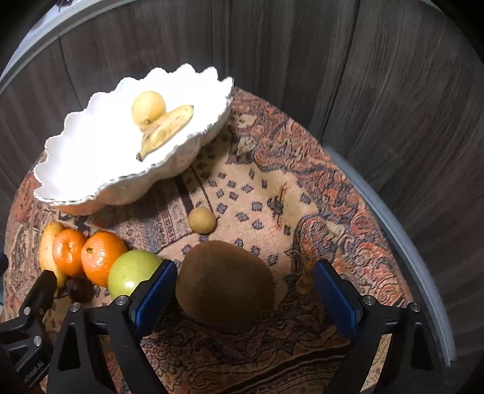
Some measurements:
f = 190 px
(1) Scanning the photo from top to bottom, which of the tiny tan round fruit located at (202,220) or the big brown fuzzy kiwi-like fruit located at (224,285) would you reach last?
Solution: the big brown fuzzy kiwi-like fruit
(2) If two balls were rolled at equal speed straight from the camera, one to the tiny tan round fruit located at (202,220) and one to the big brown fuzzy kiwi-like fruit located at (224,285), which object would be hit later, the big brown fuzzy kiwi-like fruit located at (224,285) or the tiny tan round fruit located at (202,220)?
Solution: the tiny tan round fruit
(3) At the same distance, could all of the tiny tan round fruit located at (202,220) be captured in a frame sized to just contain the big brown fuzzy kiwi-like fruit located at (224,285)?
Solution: yes
